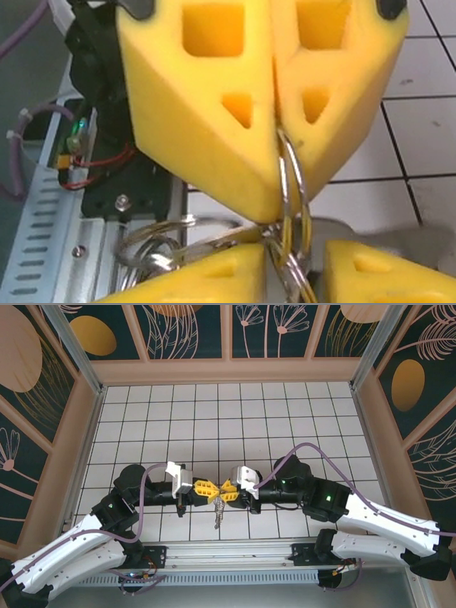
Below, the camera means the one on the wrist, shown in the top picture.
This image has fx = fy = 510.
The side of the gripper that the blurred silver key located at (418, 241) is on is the right.
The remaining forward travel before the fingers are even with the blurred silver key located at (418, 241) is 25.0 cm.
